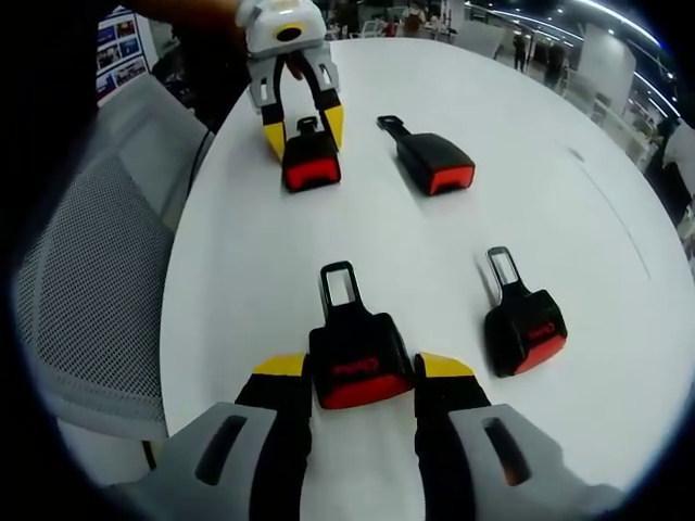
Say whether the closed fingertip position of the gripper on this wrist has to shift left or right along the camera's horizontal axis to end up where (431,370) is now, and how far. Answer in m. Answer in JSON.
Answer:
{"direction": "right", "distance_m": 0.029}

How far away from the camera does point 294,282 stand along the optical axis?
0.511 ft

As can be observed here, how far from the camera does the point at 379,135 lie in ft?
0.82

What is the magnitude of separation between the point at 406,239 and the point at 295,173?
108mm

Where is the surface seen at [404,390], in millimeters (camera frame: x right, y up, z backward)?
(24, -65, -98)

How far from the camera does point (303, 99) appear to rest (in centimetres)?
35.0

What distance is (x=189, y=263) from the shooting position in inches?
6.76

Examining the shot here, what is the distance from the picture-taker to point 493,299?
0.14 metres

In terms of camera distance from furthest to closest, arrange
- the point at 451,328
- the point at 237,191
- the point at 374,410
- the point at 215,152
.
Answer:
the point at 215,152
the point at 237,191
the point at 451,328
the point at 374,410

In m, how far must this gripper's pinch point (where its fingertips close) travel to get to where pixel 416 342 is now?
0.04

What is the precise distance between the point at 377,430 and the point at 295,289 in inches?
4.16

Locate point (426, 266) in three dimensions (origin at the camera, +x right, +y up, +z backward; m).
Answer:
(0.049, -0.006, -0.155)

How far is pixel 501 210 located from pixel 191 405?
0.30 m

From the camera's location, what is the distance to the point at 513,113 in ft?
1.03

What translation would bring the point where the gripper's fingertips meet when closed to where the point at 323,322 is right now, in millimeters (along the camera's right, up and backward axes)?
(-24, 21, -14)

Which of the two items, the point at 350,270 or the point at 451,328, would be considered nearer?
the point at 451,328

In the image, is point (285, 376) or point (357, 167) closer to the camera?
point (285, 376)

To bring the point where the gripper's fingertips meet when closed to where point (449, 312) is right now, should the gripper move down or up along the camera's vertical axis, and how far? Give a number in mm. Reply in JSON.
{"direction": "up", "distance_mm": 26}

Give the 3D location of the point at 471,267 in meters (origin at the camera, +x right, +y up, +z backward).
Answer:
(0.084, -0.007, -0.152)

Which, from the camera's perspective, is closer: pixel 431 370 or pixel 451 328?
pixel 431 370

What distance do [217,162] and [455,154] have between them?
29.5 centimetres

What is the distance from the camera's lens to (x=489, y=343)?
0.403 ft

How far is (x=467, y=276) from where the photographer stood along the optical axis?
14.9 cm

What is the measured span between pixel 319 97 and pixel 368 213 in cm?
14.0

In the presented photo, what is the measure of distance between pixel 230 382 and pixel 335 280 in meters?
0.10

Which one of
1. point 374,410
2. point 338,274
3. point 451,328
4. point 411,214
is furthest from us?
point 411,214

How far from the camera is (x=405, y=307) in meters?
0.14
